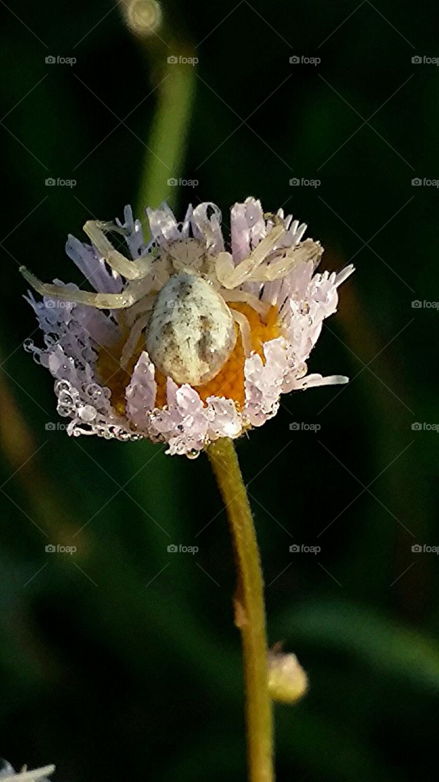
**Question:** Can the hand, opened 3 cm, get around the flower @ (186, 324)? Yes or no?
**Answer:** Yes

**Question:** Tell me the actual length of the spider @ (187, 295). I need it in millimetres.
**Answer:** 12 mm

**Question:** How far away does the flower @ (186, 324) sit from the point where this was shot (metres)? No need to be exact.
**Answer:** 0.04 m

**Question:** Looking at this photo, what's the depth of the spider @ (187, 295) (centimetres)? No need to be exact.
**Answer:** 5 cm

